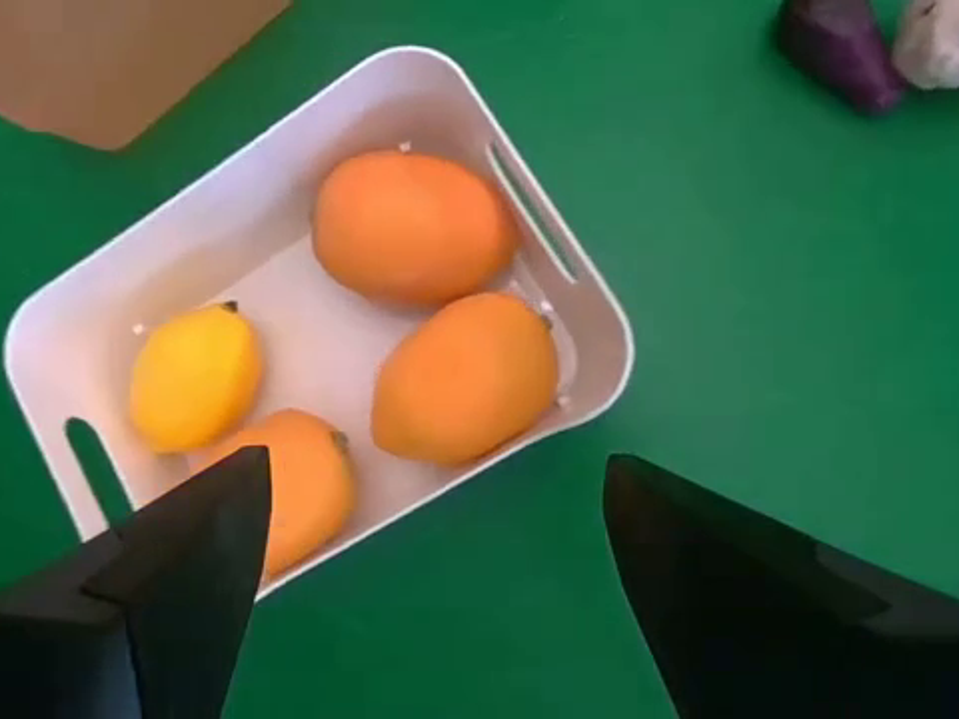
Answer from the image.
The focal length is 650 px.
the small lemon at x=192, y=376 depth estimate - 0.259 m
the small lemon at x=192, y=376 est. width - 0.056 m
